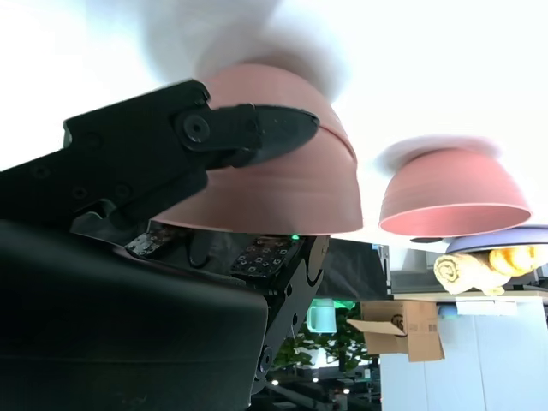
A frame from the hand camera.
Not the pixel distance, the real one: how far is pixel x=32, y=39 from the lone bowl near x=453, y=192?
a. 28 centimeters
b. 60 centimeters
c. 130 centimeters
a.
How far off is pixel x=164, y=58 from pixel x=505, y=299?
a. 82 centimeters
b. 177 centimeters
b.
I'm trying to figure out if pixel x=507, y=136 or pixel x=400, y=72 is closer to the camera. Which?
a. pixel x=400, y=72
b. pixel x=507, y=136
a.
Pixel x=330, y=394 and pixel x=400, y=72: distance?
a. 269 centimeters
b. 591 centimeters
b.
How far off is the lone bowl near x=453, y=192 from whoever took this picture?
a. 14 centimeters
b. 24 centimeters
b.
